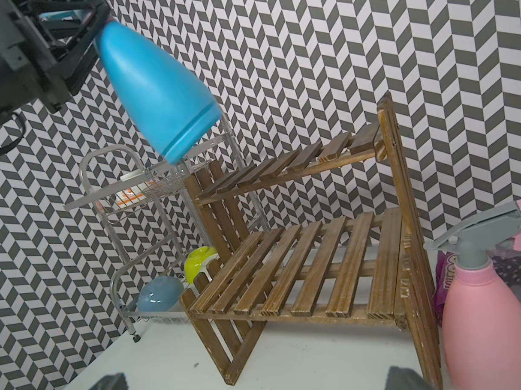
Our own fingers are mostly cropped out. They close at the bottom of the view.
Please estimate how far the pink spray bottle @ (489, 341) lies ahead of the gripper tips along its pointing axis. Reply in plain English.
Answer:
133 mm in the pointing direction.
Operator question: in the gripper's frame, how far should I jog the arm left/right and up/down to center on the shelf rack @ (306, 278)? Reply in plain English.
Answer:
Shift 83 mm right and 138 mm down.
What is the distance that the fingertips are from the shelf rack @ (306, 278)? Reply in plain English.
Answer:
That's about 284 mm.
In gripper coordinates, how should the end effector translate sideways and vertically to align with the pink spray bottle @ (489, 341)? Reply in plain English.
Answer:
You'd move 232 mm right and 129 mm down.
